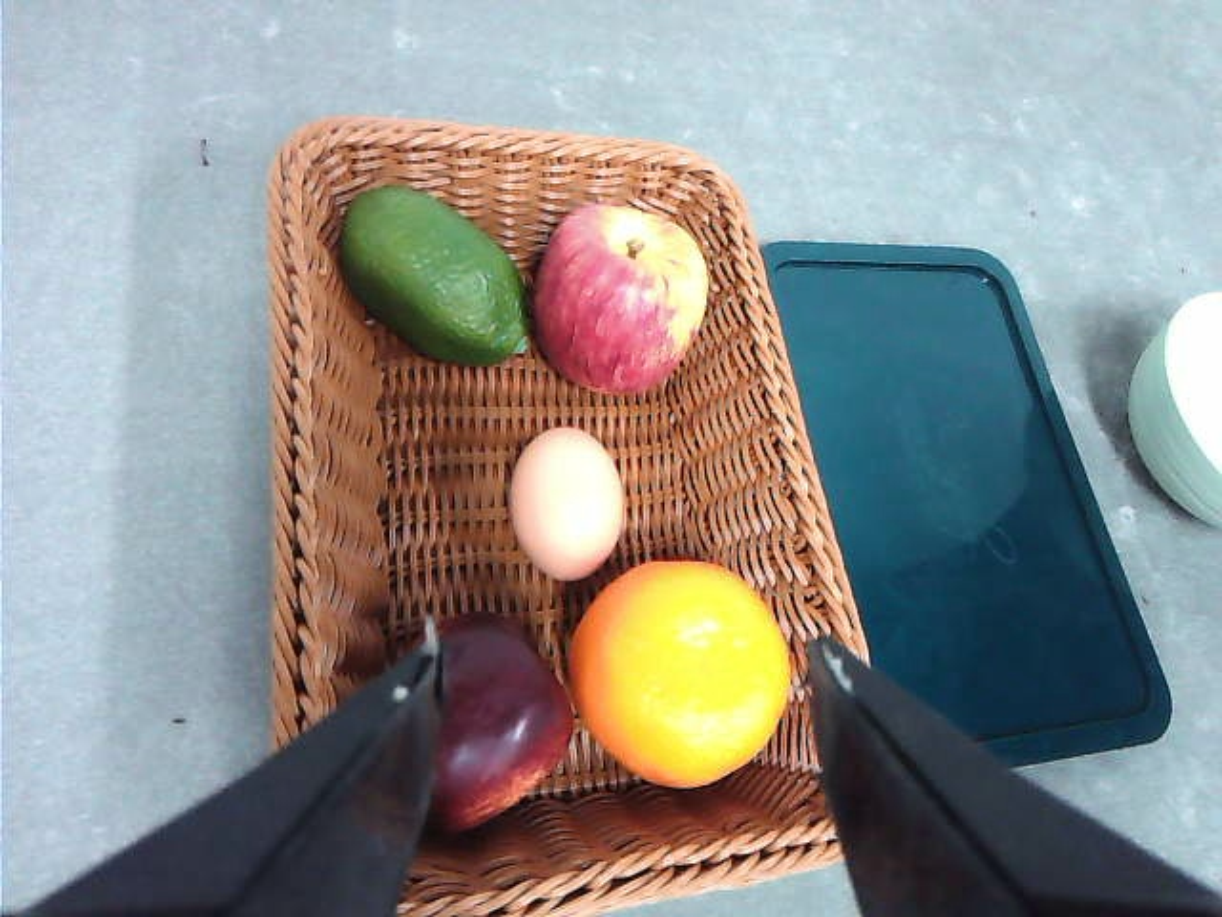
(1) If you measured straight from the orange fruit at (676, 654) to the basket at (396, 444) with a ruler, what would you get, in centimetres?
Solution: Approx. 14.8 centimetres.
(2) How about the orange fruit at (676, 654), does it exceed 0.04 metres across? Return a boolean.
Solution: True
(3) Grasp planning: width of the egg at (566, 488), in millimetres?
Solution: Approx. 43 millimetres.
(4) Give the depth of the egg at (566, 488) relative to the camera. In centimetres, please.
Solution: Approx. 32.5 centimetres.
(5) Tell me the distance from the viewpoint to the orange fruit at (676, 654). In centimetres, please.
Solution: Approx. 28.6 centimetres.
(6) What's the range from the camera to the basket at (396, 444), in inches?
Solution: Approx. 13.9 inches.
